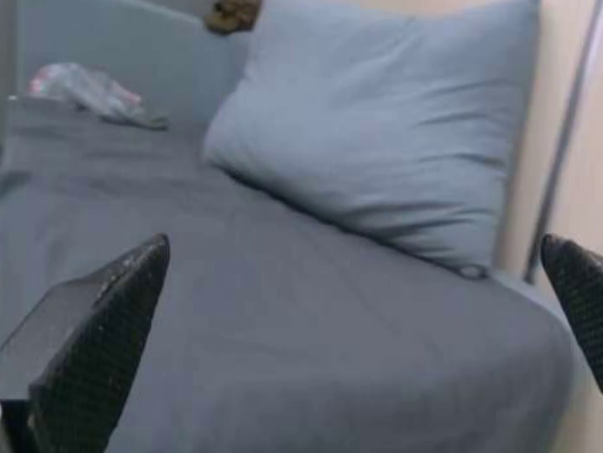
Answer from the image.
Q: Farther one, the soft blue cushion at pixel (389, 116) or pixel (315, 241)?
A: The soft blue cushion at pixel (389, 116).
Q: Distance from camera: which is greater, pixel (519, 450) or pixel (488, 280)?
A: Pixel (488, 280).
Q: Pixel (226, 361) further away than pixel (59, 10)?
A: No.
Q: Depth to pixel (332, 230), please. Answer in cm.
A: 77.7cm.
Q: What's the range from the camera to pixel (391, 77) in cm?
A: 84.3cm.
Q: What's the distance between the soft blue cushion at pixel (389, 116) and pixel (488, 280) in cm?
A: 29.4cm.
